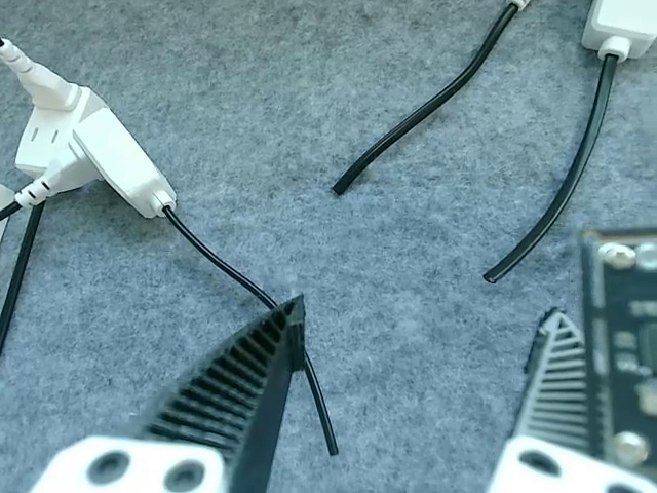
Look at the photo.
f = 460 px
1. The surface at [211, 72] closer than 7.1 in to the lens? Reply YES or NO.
NO.
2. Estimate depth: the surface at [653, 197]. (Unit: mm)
205 mm.
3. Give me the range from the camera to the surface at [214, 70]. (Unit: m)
0.265 m.
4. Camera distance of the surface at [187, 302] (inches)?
8.3 in.
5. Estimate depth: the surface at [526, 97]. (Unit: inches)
9.2 in.
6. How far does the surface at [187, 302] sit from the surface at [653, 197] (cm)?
21.3 cm.
